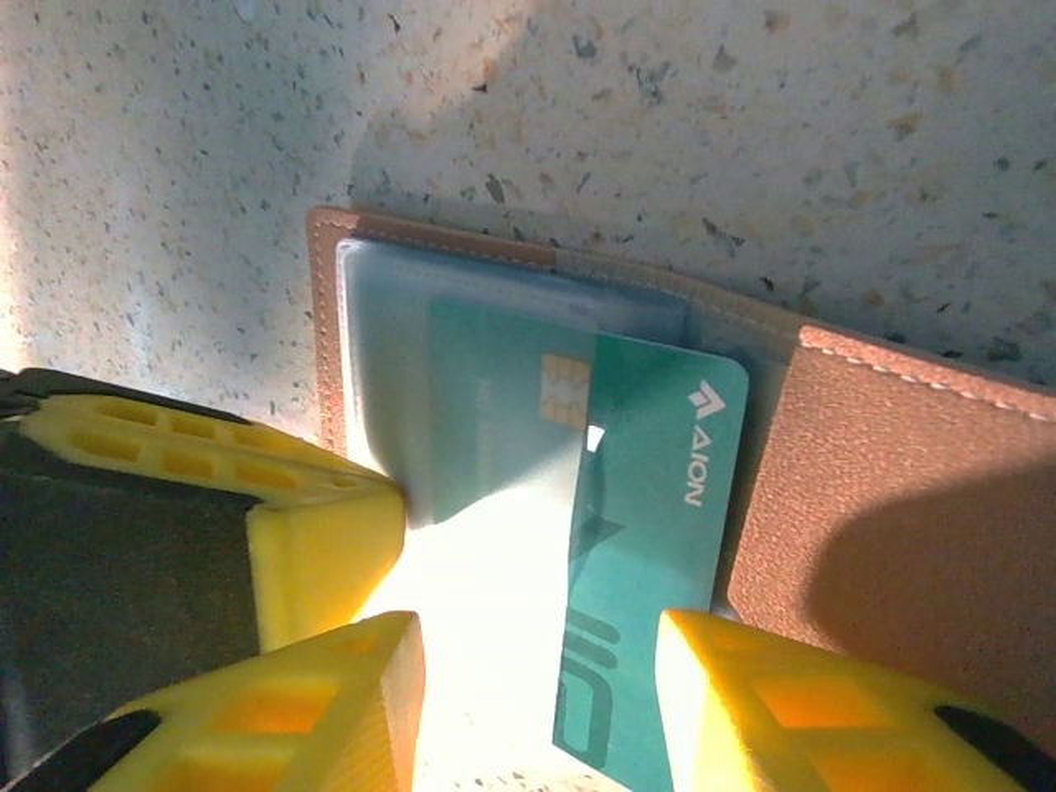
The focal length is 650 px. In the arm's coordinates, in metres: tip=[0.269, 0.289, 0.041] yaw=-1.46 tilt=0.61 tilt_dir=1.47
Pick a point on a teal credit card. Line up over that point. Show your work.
Teal credit card: pixel (652, 497)
Going straight down, the gripper lands at: (597, 585)
Gap right in the image ≈ 0.008 m
Gap up in the image ≈ 0.019 m
Image right, in the arm's axes = (cos(yaw), sin(yaw)) = (cos(-1.46), sin(-1.46)) = (0.111, -0.994)
Image up, in the arm's axes = (-sin(yaw), cos(yaw)) = (0.994, 0.111)
Move = gap right × image right + gap up × image up = 0.008 × (0.111, -0.994) + 0.019 × (0.994, 0.111) = (0.020, -0.006) m
New position = tip + move = (0.269, 0.289) + (0.020, -0.006) = (0.289, 0.283) m
Distance to move = √(0.020² + (-0.006)²) = 0.021 m
Lined up before moving (within 0.02 m)? 0.021 ≥ 0.02, so no
